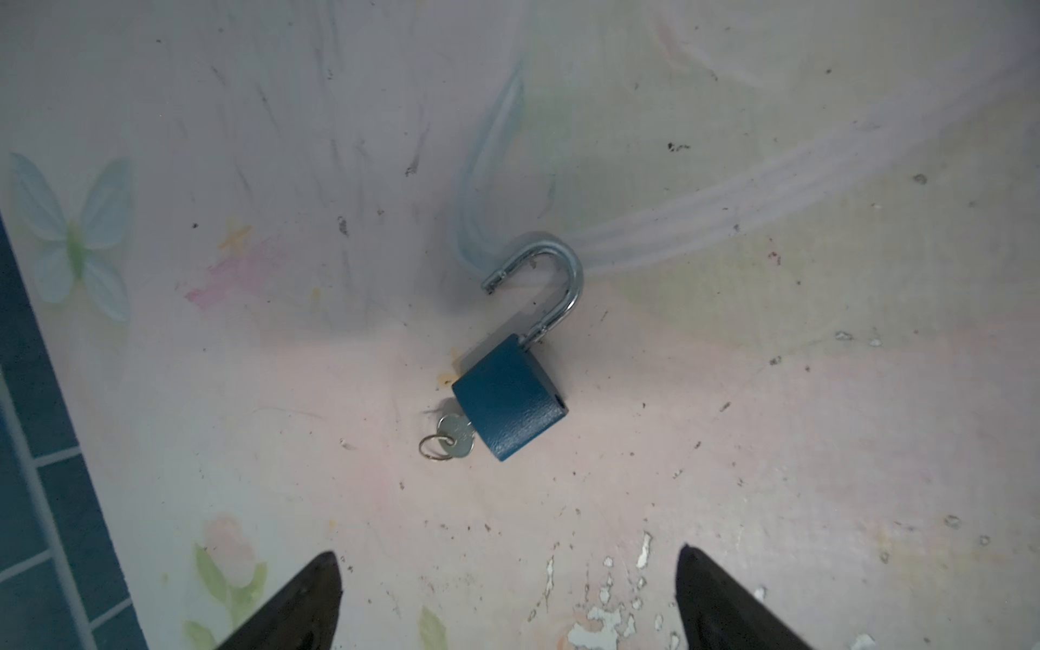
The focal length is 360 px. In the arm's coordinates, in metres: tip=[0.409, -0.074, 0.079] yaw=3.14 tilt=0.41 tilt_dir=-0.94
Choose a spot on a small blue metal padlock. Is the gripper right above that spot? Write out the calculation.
Small blue metal padlock: pixel (507, 396)
Where the gripper would land: (542, 454)
Error right in the image: about -0.012 m
Error up in the image: about 0.028 m
Image right, in the arm's axes = (cos(yaw), sin(yaw)) = (cos(3.14), sin(3.14)) = (-1.000, 0.002)
Image up, in the arm's axes = (-sin(yaw), cos(yaw)) = (-0.002, -1.000)
Move = error right * image right + error up * image up = -0.012 * (-1.000, 0.002) + 0.028 * (-0.002, -1.000) = (0.012, -0.028) m
Goal = tip + move = (0.409, -0.074) + (0.012, -0.028) = (0.421, -0.102) m
Length of the move = sqrt(0.012^2 + (-0.028)^2) = 0.030 m
Lined up (within 0.02 m)? 0.030 >= 0.02, so no
